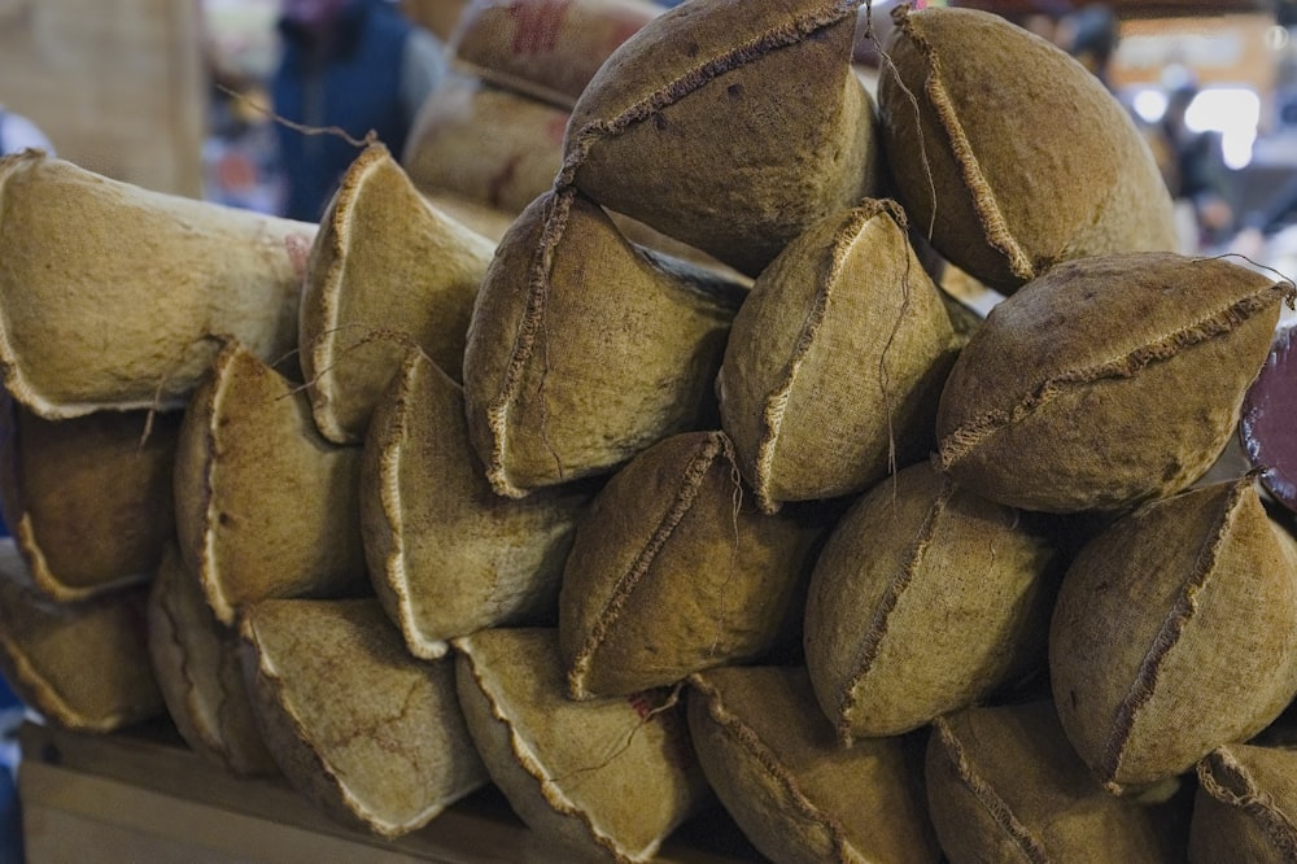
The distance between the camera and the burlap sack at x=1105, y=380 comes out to 1075mm.
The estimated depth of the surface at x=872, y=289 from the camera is 1148mm.
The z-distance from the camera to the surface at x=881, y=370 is 1151mm.
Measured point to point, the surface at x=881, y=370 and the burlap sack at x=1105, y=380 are 146mm apart.
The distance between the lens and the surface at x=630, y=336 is 1197mm.
